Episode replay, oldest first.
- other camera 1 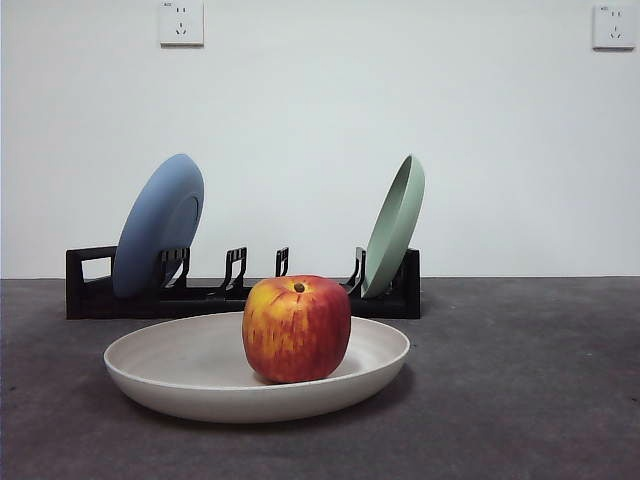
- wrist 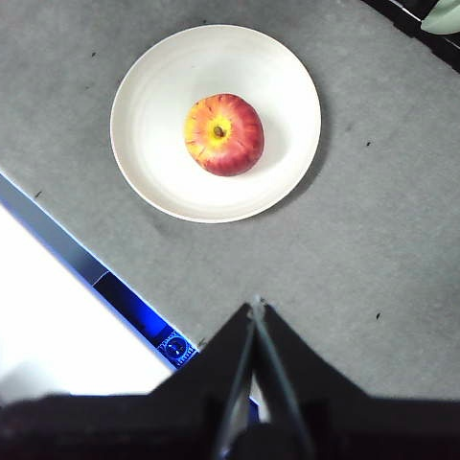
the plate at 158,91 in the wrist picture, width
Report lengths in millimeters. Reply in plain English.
In reality, the plate at 158,91 in the wrist picture is 200 millimetres wide.
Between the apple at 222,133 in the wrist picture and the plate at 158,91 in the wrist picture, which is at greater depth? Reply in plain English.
Between the apple at 222,133 in the wrist picture and the plate at 158,91 in the wrist picture, the one lying at greater depth is the plate.
